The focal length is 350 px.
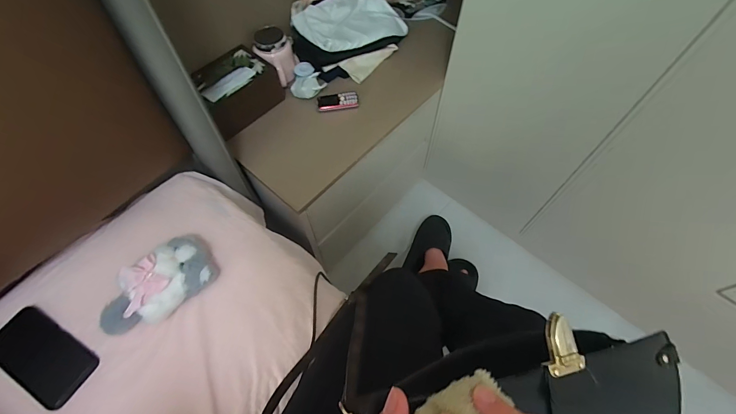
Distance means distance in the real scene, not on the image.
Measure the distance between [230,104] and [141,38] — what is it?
281 millimetres

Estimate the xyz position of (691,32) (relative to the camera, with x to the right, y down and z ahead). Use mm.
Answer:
(650, -351, 689)

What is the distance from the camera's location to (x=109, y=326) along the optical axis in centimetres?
52.3

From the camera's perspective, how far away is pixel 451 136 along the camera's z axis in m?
1.105

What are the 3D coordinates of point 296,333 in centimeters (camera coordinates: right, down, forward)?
(-11.3, 20.1, 54.9)

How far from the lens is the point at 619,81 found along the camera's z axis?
0.823 m

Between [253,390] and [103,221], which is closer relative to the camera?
[253,390]

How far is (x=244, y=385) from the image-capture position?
1.680 ft

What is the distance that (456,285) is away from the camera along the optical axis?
1046 millimetres

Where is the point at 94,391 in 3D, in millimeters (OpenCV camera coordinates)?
(-399, 270, 508)

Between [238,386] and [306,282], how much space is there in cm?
18.1

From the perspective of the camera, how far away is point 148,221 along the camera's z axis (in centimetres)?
64.9

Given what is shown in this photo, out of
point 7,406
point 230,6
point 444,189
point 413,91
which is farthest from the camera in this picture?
point 444,189

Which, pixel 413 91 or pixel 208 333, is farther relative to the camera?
pixel 413 91

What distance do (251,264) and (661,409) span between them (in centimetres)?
55.0

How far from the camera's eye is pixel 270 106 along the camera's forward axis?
843 millimetres

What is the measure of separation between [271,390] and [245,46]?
74.6cm

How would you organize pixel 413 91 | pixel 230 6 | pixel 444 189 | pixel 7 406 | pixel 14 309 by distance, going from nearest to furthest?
pixel 7 406
pixel 14 309
pixel 230 6
pixel 413 91
pixel 444 189

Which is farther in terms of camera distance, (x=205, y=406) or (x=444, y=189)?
(x=444, y=189)

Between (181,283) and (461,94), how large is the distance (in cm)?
88.6

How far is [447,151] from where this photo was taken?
1.133m

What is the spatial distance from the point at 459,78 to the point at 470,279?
0.603m

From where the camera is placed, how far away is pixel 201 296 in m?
0.570
